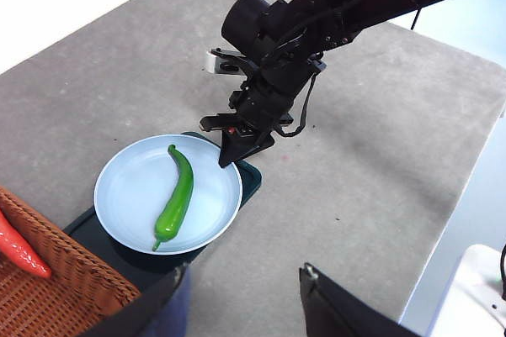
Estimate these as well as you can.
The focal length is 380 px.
From the tips of the fingers, how far is it to the pepper near x=167, y=224, in cm?
Answer: about 38.3 centimeters
From the tips of the fingers, how far is it to the wicker basket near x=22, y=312, in cm?
Answer: about 42.2 centimeters
